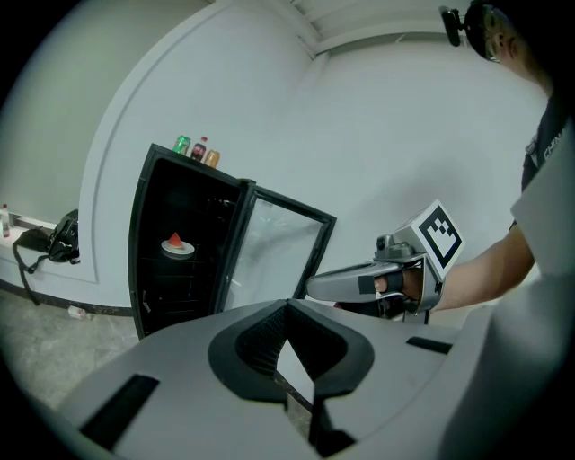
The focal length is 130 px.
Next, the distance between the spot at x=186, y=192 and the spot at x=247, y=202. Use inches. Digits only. 16.7
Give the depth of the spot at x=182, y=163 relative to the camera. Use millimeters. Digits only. 347
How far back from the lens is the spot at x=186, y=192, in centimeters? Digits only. 63.1
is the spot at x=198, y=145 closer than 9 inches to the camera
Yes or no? no
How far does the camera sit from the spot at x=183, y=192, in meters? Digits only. 0.621
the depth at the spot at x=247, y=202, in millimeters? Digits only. 520
